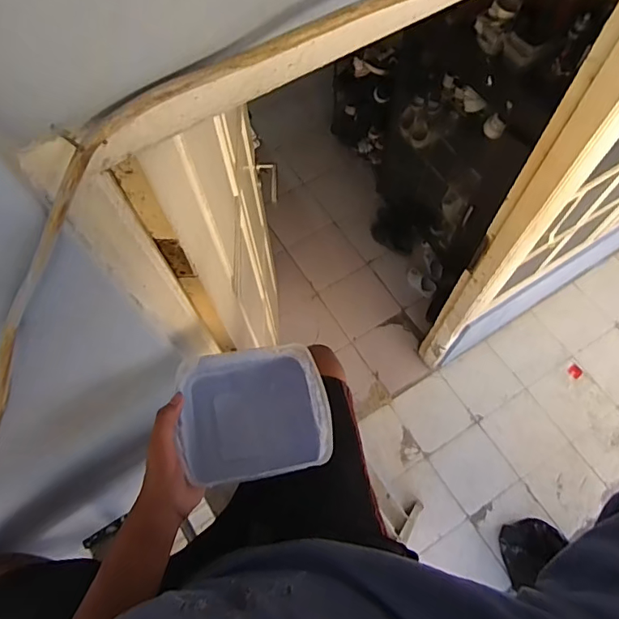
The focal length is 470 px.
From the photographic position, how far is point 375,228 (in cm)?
278.3

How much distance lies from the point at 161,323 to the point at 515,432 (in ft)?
6.258

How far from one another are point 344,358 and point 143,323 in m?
1.865

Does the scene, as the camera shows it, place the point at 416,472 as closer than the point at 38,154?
No

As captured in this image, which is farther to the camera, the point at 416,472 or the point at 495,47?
the point at 416,472

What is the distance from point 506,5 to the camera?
146.4cm

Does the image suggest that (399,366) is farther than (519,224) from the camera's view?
Yes

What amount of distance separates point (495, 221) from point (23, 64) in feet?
4.113

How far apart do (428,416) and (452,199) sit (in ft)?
3.476

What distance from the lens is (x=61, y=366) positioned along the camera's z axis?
49.0 centimetres

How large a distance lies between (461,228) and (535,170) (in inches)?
40.95

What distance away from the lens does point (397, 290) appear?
249.2 cm

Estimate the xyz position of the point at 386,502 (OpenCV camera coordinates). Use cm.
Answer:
(27.0, 67.5, 164.5)

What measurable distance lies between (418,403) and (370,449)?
0.323 m

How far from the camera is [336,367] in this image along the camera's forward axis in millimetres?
911

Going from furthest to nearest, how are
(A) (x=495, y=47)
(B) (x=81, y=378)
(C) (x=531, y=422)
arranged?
(C) (x=531, y=422) > (A) (x=495, y=47) > (B) (x=81, y=378)

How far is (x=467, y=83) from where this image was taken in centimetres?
174.4

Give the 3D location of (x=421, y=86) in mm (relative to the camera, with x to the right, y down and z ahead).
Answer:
(497, -989, 2087)

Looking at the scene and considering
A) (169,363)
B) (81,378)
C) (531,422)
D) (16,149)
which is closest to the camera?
(16,149)

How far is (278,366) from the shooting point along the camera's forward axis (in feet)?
1.981

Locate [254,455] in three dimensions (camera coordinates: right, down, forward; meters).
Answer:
(-0.067, 0.180, 0.579)

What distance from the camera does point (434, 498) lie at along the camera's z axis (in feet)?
6.746

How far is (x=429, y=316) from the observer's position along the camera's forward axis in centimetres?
237.3
